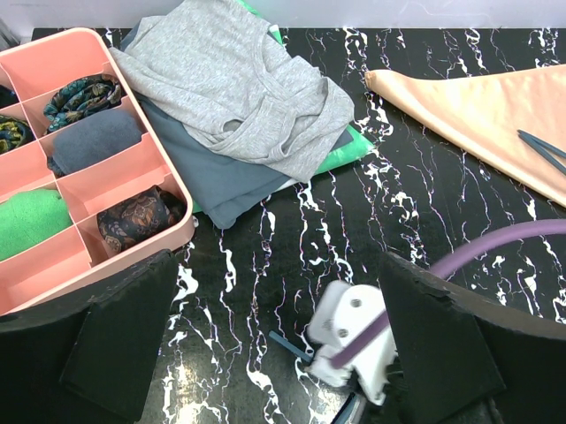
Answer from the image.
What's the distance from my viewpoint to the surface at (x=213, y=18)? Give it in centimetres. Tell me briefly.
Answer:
The distance between the lens and the surface at (x=213, y=18) is 47.6 centimetres.
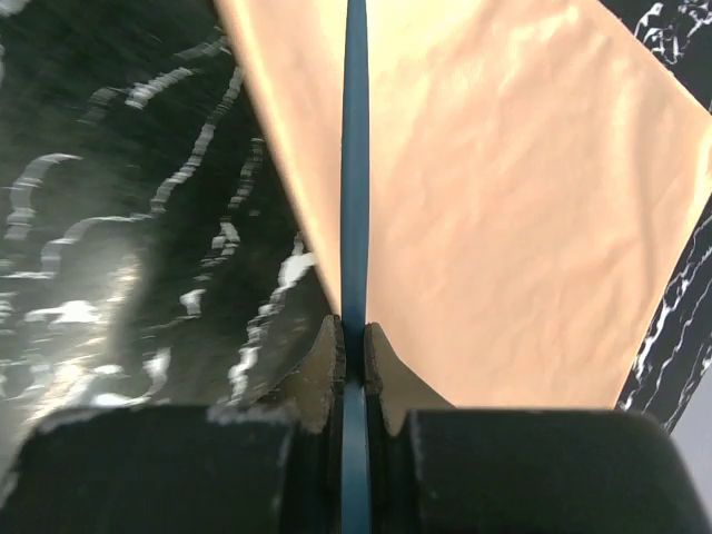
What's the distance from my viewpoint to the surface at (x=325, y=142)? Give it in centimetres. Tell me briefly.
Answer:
The distance between the lens and the surface at (x=325, y=142) is 20.9 centimetres.
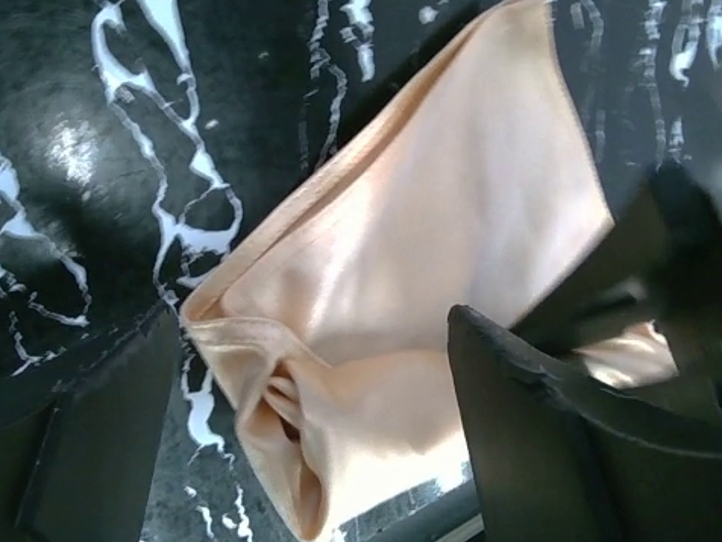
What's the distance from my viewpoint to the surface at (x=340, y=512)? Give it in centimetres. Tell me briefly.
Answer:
The distance between the lens and the surface at (x=340, y=512) is 16.6 centimetres.
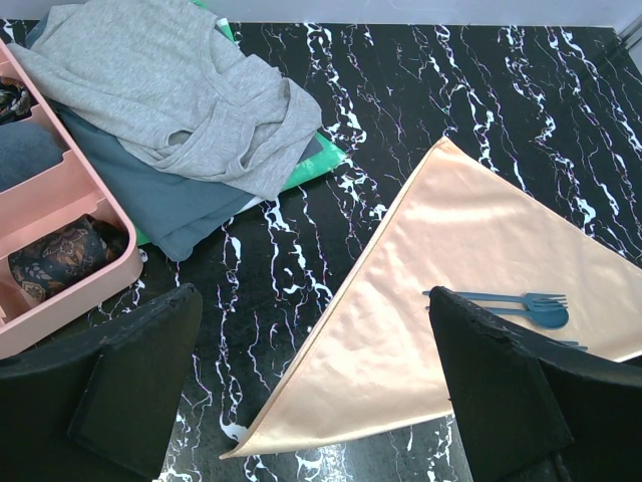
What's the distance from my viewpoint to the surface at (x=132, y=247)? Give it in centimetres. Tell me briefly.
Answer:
The distance between the lens and the surface at (x=132, y=247) is 33.4 centimetres.
